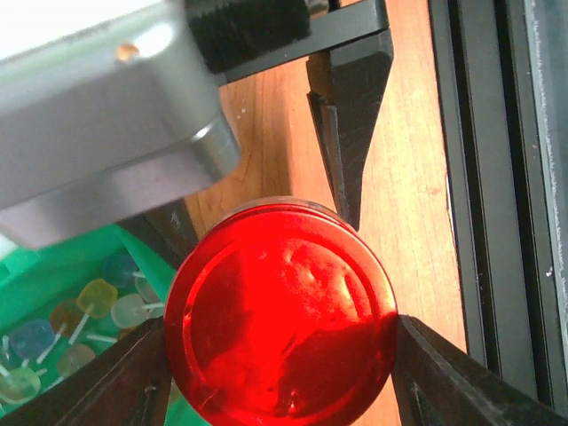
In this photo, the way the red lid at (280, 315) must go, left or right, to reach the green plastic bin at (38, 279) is left.
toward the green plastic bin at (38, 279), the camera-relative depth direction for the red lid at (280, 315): farther
